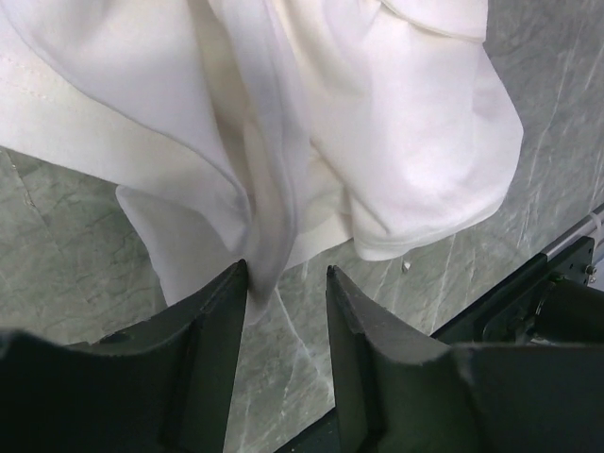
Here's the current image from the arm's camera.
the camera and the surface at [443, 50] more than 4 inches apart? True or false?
True.
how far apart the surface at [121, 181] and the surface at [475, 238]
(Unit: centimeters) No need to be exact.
25 centimeters.
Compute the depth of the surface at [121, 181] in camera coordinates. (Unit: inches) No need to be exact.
5 inches.
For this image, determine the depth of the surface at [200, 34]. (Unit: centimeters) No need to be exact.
12 centimeters.
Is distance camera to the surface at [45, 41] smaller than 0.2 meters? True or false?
True.
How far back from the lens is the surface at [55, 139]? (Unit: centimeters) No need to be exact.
12 centimeters.
